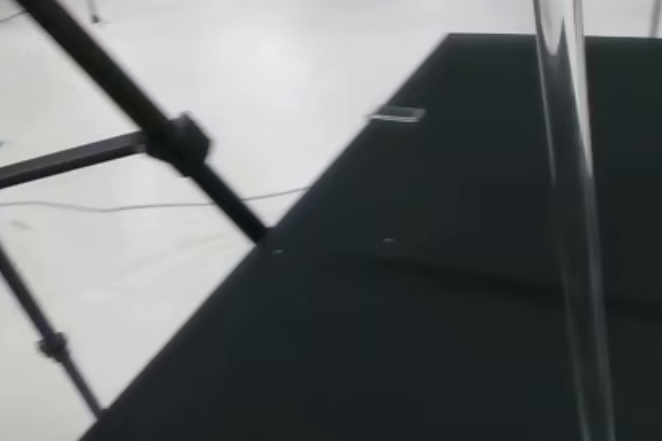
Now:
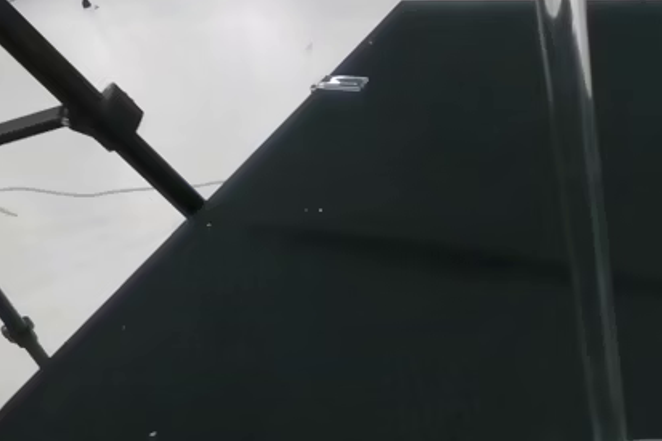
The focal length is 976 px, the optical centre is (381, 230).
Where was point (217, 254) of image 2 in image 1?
[289, 280]
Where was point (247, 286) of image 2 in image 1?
[323, 313]
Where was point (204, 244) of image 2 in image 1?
[273, 270]
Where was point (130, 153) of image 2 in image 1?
[198, 179]
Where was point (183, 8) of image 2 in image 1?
[193, 27]
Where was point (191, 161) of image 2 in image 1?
hidden
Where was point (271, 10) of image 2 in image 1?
[282, 30]
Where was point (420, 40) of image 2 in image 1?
[473, 74]
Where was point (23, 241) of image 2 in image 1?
[36, 255]
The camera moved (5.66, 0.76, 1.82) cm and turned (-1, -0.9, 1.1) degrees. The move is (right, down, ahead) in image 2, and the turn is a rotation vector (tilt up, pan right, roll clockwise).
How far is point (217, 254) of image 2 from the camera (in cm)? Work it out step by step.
In image 1: (289, 280)
Lens distortion: small
With the camera's turn undone = (289, 280) rotated by (1, 0.9, -1.1) degrees = (305, 264)
Disparity in x = 305 − 217 = 88 px
Pixels from centre = 305 − 381 = -76 px
Depth = (focal length × move right − pixels from centre × move ahead) ÷ disparity = (976 × 5.66 − (-76) × 1.82) ÷ 88 = (5524.16 − (-138.32)) ÷ 88 = 5662.48 ÷ 88 = 64.3 cm
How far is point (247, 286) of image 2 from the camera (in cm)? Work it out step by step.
In image 1: (323, 313)
Lens distortion: small
With the camera's turn undone = (323, 313) rotated by (1, 0.9, -1.1) degrees = (340, 297)
Disparity in x = 340 − 247 = 93 px
Pixels from centre = 340 − 381 = -41 px
Depth = (focal length × move right − pixels from centre × move ahead) ÷ disparity = (976 × 5.66 − (-41) × 1.82) ÷ 93 = (5524.16 − (-74.62)) ÷ 93 = 5598.78 ÷ 93 = 60.2 cm
